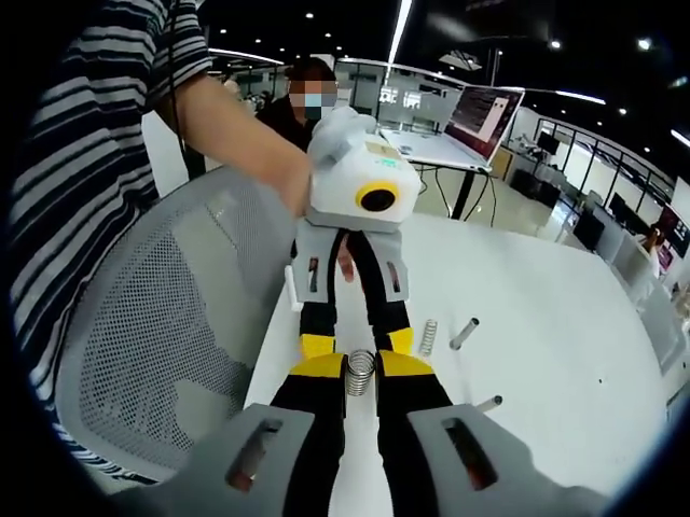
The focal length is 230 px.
The spring at pixel (x=360, y=376) and the surface at (x=355, y=297): how much farther off is the second one? About 20.8 centimeters
The surface at (x=372, y=387) and the surface at (x=265, y=264): how much farther off is the second one? About 9.9 centimeters
The surface at (x=194, y=130) and the surface at (x=432, y=71): how much farther off is the second one? About 341.9 centimeters
